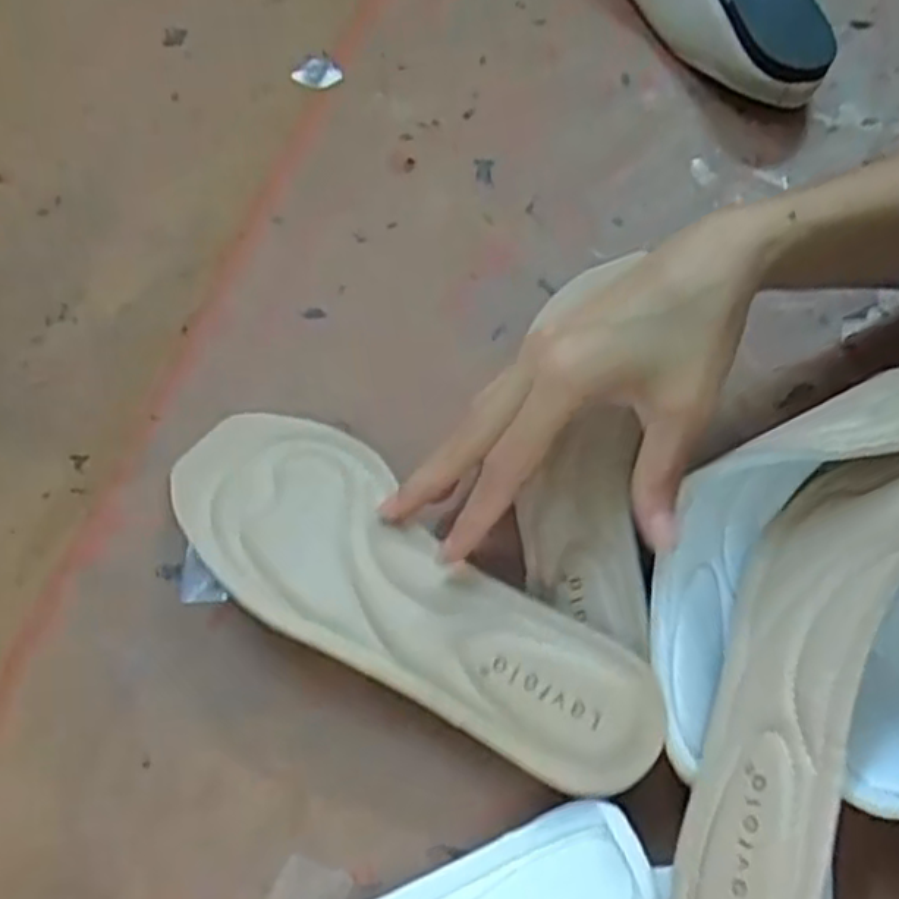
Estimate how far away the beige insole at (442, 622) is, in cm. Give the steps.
Opposite edges: (195, 442), (634, 785)
Actual size ≈ 22.2 cm
Size in the image = √((634 - 195)² + (785 - 442)²) = 557 px
Focal length ≈ 930 px
Distance = focal length · actual size / size in the image = 930 · 22.2 / 557 = 37.1 cm
